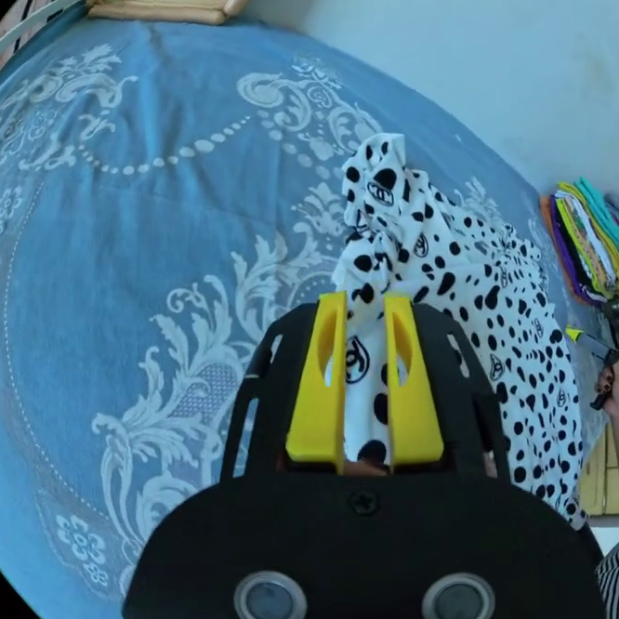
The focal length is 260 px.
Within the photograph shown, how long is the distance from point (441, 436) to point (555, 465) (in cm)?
55.8

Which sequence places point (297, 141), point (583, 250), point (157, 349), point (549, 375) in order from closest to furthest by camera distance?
point (157, 349)
point (297, 141)
point (549, 375)
point (583, 250)

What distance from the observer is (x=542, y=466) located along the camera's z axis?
29.3 cm

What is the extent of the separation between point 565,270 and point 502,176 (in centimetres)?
44.0

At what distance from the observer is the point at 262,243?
0.25 m

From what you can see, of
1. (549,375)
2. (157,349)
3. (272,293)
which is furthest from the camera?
(549,375)

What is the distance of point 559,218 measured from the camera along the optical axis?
0.64 meters

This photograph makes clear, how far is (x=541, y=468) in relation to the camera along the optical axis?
286 millimetres

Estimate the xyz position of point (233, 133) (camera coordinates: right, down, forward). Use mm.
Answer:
(-103, -213, 278)

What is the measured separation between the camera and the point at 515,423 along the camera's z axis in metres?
0.30

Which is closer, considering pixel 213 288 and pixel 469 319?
pixel 213 288

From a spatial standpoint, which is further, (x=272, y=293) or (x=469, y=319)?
(x=469, y=319)

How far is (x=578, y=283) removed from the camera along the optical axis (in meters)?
0.59

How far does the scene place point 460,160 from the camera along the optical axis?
50.6 cm

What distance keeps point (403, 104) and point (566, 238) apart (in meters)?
0.77

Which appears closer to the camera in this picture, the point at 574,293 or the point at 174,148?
the point at 174,148

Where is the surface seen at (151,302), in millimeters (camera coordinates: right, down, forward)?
(-129, -5, 196)

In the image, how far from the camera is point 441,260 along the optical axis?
33.8 centimetres

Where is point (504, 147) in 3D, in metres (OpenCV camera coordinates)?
(0.691, -0.617, 0.670)

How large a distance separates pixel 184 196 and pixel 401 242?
0.845 feet

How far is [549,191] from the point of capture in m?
0.81

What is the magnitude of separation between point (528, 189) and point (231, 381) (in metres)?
1.24

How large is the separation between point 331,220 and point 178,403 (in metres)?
0.24
